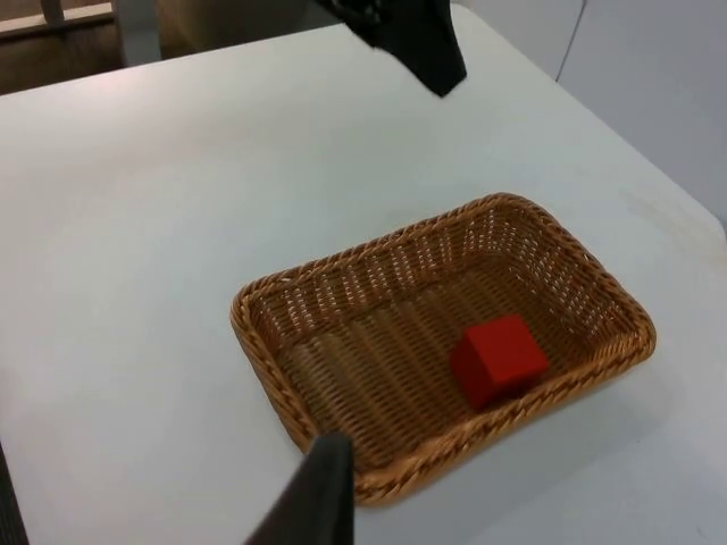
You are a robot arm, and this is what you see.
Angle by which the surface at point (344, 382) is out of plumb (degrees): 89
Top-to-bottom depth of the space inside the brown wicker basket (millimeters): 56
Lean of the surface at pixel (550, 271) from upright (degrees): 12
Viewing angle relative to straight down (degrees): 42
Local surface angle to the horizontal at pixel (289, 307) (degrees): 75
